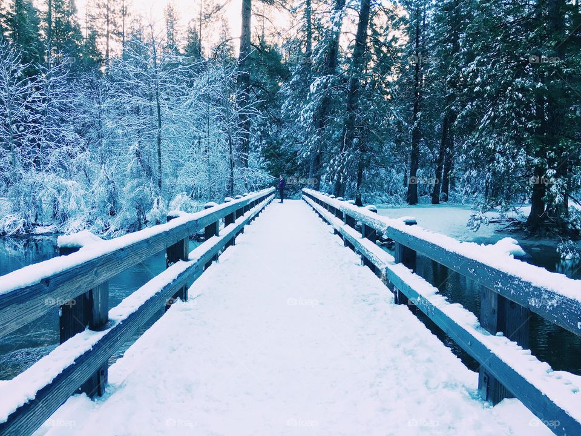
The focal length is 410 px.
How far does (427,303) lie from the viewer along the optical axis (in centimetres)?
351

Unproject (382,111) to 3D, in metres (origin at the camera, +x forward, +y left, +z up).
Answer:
(22.66, -5.13, 5.90)

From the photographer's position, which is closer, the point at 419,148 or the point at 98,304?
the point at 98,304

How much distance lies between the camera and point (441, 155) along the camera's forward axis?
32500 mm

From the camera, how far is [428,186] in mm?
45812

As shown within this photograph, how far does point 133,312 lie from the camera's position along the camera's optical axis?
3143 mm

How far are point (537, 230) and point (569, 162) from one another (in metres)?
4.72

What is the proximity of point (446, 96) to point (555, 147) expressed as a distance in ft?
45.3

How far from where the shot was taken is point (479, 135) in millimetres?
15758

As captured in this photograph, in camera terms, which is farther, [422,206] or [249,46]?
[422,206]

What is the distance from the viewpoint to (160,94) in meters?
20.4

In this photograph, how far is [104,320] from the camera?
2.75 m

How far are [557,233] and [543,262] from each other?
5.24 feet

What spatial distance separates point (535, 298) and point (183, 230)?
3.79 meters

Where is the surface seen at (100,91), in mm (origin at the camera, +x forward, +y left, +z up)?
(25547, 11880, 7901)

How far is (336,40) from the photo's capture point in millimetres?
24000

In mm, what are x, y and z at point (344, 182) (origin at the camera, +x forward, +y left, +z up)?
(23656, -3106, 2053)

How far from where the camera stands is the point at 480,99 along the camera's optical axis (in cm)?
1750

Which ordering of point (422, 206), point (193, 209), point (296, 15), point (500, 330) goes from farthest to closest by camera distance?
point (422, 206) → point (296, 15) → point (193, 209) → point (500, 330)

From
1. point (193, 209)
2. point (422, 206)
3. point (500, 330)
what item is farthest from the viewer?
point (422, 206)

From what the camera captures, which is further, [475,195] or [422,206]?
[422,206]

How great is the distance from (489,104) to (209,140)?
15.1 meters

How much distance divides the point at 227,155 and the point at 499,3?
1574 centimetres
